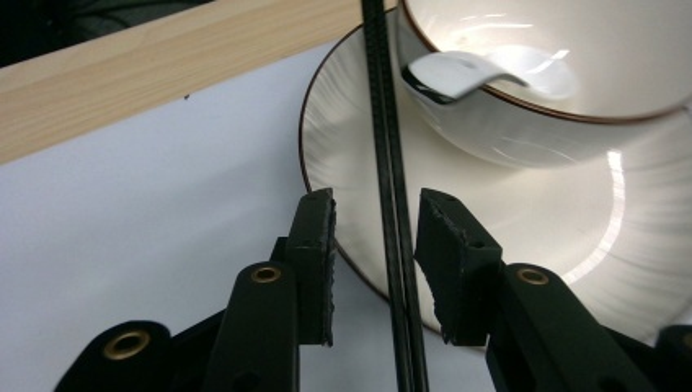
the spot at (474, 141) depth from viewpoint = 5 in
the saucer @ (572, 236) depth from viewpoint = 6 in
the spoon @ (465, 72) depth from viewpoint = 4 in
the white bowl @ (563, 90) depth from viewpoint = 7 in
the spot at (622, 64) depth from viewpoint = 6 in
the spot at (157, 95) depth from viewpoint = 9 in
